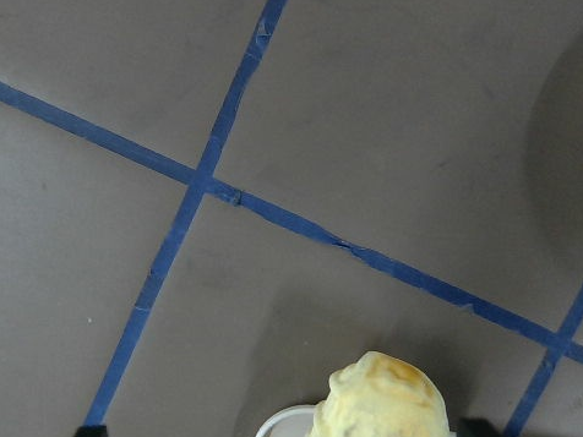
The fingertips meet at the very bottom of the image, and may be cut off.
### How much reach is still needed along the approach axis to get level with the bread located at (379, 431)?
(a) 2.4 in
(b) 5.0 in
(b)

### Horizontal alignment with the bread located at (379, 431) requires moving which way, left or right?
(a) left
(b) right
(b)

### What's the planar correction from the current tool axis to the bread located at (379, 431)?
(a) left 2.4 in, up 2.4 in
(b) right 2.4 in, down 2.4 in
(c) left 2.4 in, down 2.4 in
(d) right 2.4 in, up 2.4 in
(b)

